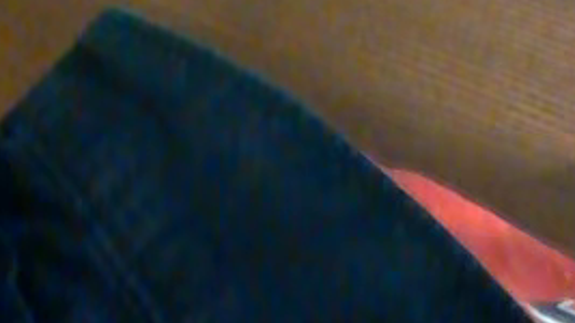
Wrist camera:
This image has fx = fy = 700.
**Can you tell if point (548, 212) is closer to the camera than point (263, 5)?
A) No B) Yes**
B)

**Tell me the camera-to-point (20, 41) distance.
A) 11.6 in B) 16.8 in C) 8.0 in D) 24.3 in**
A)

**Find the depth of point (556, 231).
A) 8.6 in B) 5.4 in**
A)

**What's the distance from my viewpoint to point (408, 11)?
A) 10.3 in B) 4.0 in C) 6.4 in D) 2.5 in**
A)

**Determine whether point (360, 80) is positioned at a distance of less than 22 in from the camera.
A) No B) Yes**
B)

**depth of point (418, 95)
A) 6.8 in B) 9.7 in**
B)

